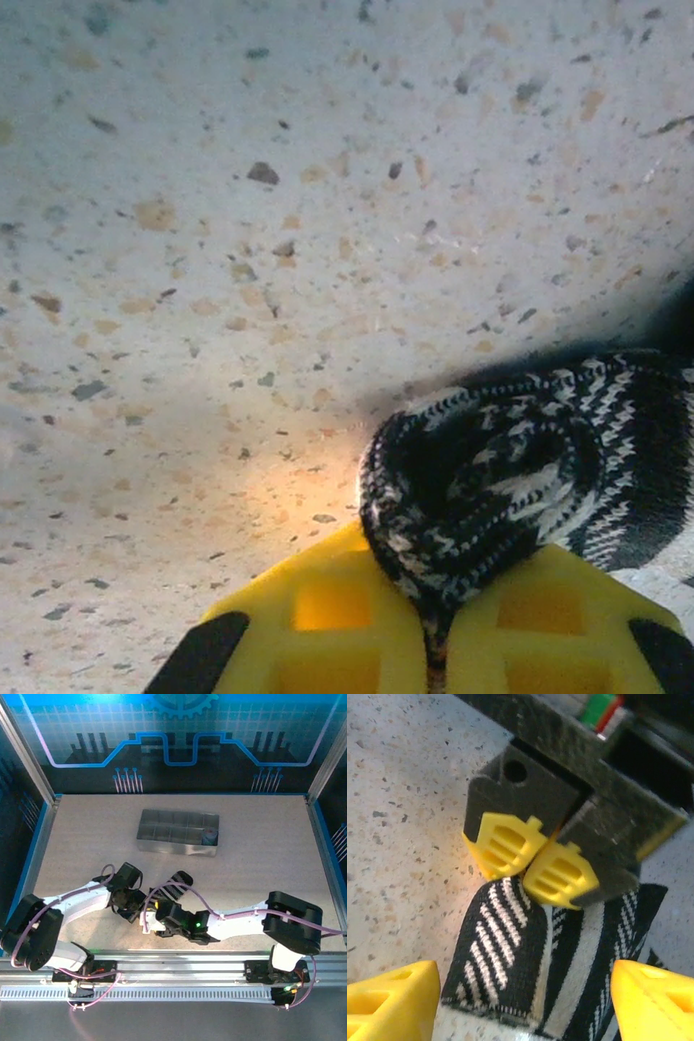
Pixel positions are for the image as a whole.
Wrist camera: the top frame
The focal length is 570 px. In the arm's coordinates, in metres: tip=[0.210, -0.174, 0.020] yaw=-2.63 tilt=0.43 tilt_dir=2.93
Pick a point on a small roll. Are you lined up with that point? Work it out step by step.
Small roll: pixel (472, 485)
Going straight down, the gripper lands at: (412, 487)
Error right in the image ≈ 0.005 m
Error up in the image ≈ 0.020 m
Image right, in the arm's axes = (cos(yaw), sin(yaw)) = (cos(-2.63), sin(-2.63)) = (-0.872, -0.490)
Image up, in the arm's axes = (-sin(yaw), cos(yaw)) = (0.490, -0.872)
Move = error right × image right + error up × image up = 0.005 × (-0.872, -0.490) + 0.020 × (0.490, -0.872) = (0.005, -0.020) m
Target = tip + move = (0.210, -0.174) + (0.005, -0.020) = (0.215, -0.194) m
Length of the move = √(0.005² + (-0.020)²) = 0.021 m
Lined up (within 0.02 m)? 0.021 ≥ 0.02, so no
